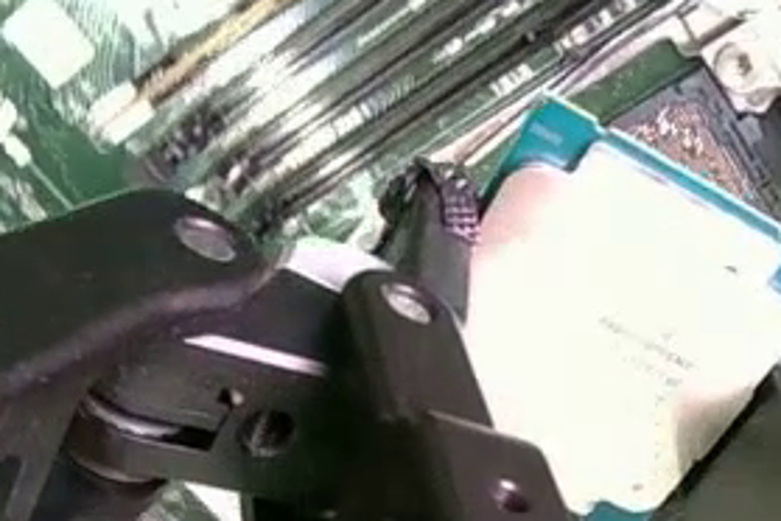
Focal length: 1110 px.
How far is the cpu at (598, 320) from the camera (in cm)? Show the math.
Actual span: about 4.4 cm
Edges: (475, 245), (742, 409)
Apparent span = sqrt((742 - 475)^2 + (409 - 245)^2) = 313 px
Depth = focal length * actual span / apparent span = 1110 * 4.4 / 313 = 15.6 cm
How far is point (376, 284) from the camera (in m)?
0.12
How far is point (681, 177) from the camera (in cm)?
14.3
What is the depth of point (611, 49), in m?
0.20
